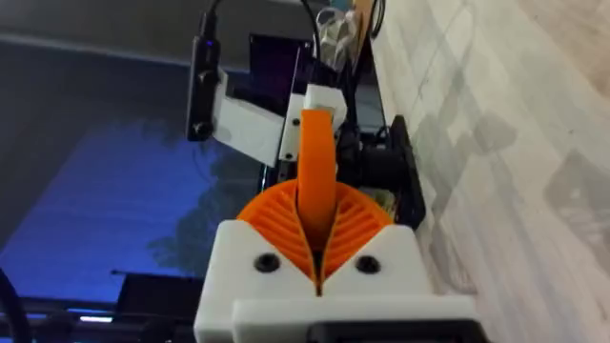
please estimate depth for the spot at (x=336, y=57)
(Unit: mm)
1320

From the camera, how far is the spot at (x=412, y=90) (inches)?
21.6

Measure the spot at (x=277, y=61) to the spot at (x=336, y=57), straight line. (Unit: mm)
589

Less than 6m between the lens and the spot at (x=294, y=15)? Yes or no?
yes

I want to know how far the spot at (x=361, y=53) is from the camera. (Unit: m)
1.319

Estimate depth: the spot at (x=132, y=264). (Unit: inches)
84.1

